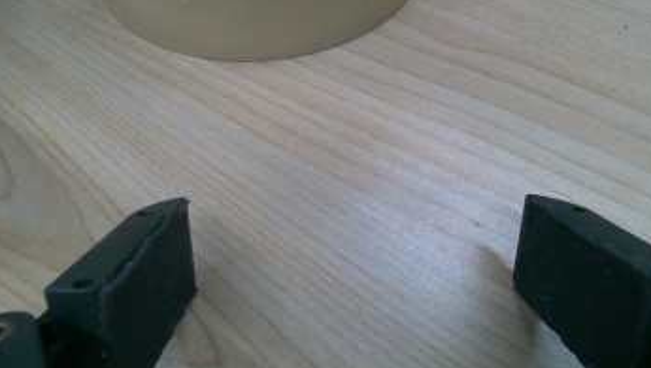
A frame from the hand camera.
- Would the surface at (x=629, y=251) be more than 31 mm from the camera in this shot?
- Yes.
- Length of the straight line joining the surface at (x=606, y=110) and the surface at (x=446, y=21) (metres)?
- About 0.06 m.
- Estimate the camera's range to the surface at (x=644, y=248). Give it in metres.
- About 0.06 m.
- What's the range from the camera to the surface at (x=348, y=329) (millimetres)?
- About 95 mm.
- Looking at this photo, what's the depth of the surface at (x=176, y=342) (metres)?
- About 0.09 m.
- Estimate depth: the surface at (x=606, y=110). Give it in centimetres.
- About 13 cm.
